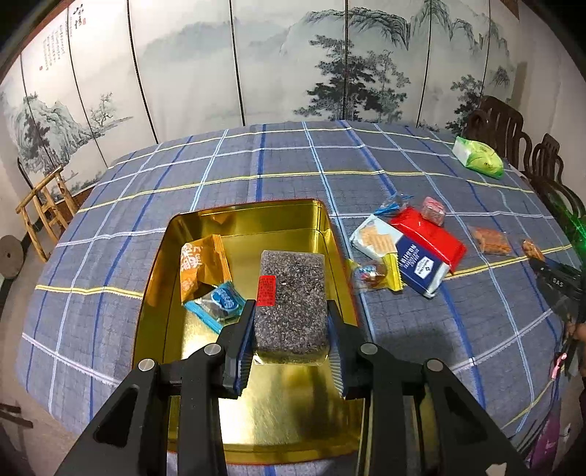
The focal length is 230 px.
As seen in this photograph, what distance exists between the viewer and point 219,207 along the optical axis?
0.24m

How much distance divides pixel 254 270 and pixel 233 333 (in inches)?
6.24

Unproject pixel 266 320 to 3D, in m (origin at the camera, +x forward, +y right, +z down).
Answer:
(0.097, -0.011, 0.032)

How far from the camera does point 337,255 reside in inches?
7.58

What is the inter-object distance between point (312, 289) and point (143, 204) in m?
0.37

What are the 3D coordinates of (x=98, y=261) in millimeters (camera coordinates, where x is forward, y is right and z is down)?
(257, -303, 19)

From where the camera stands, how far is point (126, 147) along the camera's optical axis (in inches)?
37.67

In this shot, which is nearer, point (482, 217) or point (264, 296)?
point (264, 296)

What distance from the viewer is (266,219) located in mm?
261

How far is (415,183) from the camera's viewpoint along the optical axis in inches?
13.67

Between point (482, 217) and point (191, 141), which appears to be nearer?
point (482, 217)

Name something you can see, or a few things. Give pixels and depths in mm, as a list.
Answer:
- dark speckled sesame bar [291, 300]: 104 mm
- pink sweet [434, 211]: 253 mm
- orange packet [200, 267]: 205 mm
- white cracker pack [374, 234]: 249 mm
- blue wrapped biscuit [218, 304]: 192 mm
- red pack [429, 234]: 251 mm

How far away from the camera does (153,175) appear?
0.41 meters

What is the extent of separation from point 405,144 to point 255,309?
1.779 ft

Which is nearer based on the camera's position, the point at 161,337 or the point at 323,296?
the point at 323,296

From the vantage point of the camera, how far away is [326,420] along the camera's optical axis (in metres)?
0.14

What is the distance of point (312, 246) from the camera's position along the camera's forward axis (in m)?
0.26

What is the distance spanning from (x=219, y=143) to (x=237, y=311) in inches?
17.06
